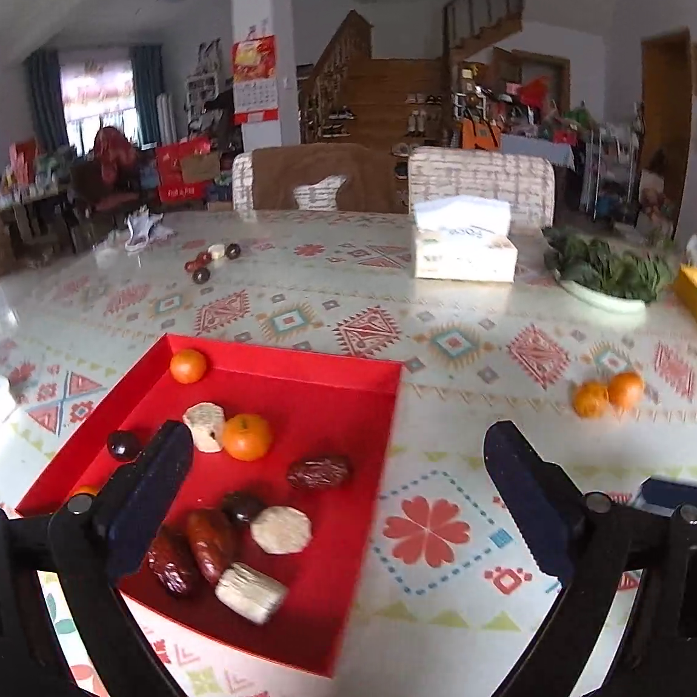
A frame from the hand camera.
Operator: Reading the photo left to right like a line of English text, do you come to the tissue box seen at (460, 255) before or after the photo's centre?
a) after
b) before
Robot: a)
Operator: One statement says the tissue box seen at (460, 255) is right of the image centre; another says it is left. Which should be accepted, the first or the second?
a) the second
b) the first
Robot: b)
